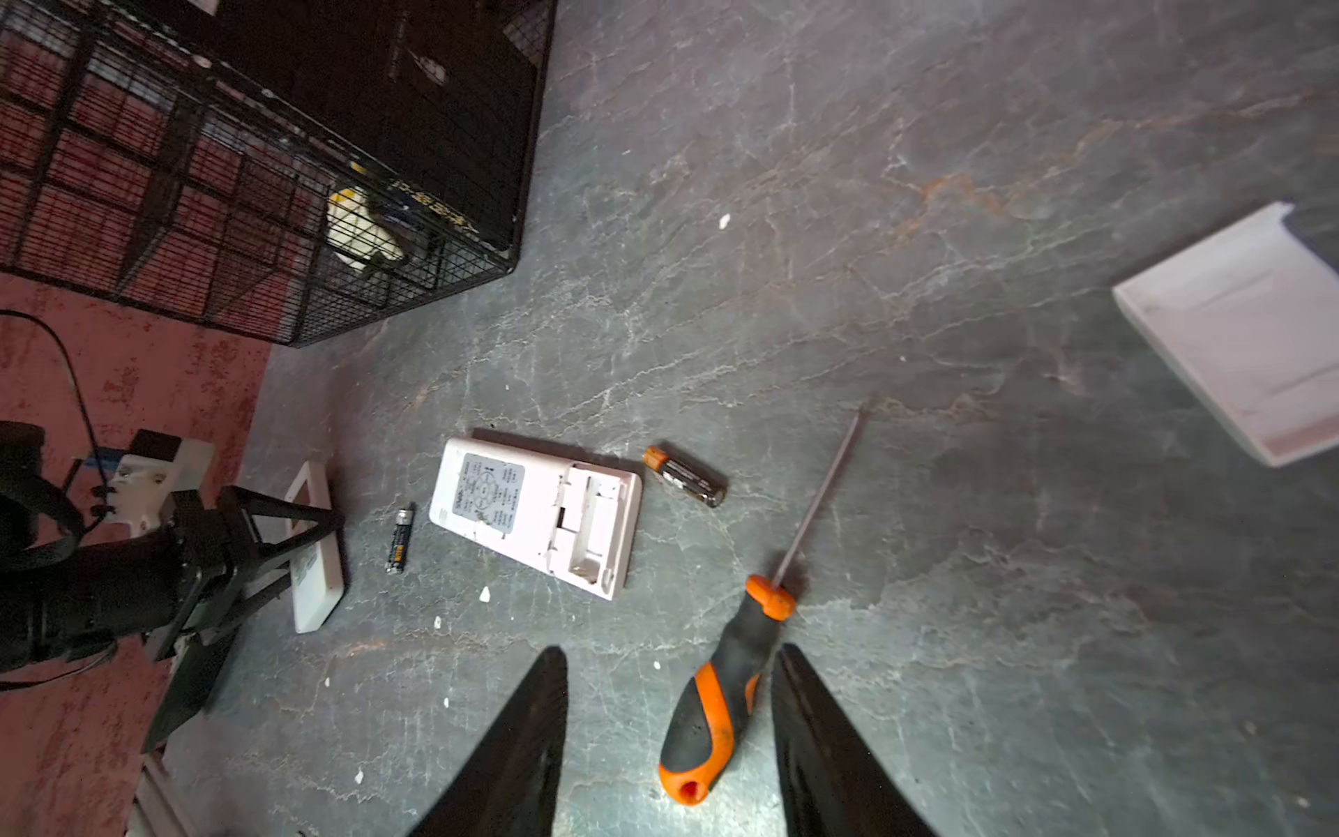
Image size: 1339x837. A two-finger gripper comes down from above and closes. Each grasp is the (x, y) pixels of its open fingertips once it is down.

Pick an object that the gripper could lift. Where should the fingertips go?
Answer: [[672, 509], [700, 444]]

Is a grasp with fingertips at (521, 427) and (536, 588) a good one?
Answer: Yes

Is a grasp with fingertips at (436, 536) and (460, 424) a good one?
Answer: No

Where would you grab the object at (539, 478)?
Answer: [[513, 574], [545, 433]]

